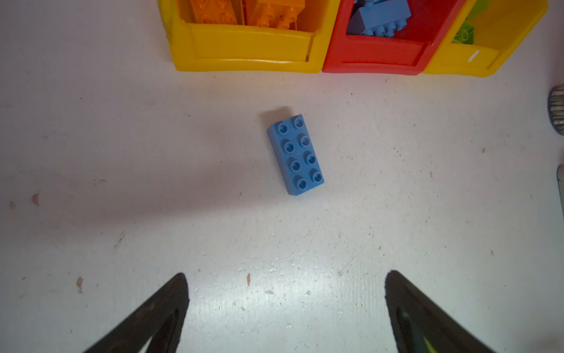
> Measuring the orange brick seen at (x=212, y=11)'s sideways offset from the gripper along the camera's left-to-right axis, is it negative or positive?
negative
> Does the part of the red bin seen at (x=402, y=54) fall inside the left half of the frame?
no
